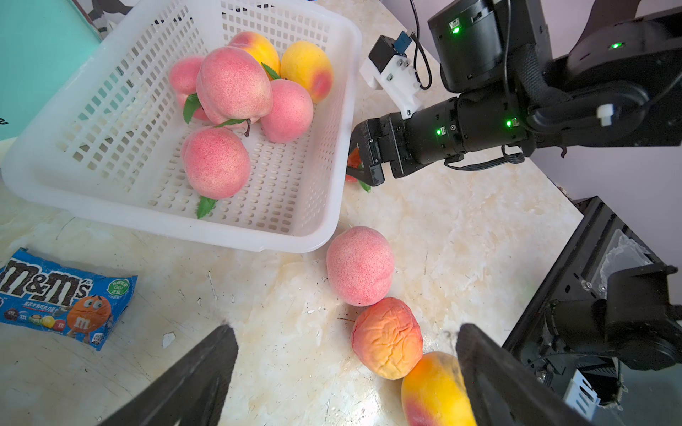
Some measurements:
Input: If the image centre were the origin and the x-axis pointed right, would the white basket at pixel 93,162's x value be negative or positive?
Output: negative
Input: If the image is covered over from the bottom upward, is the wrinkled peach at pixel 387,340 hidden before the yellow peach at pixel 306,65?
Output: yes
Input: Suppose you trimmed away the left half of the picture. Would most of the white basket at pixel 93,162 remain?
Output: no
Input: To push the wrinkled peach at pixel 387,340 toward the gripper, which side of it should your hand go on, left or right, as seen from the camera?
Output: right
